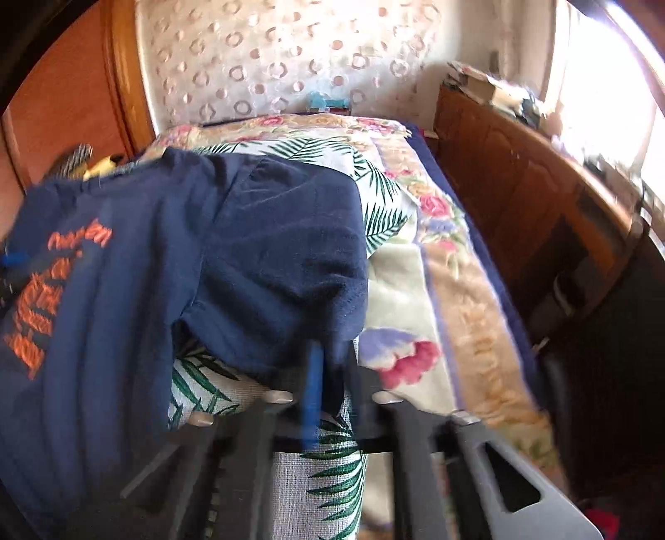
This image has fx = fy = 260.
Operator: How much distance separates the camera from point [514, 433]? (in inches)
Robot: 10.5
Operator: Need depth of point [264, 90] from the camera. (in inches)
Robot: 59.3
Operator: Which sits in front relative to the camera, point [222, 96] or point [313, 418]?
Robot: point [313, 418]
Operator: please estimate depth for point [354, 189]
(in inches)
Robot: 8.3
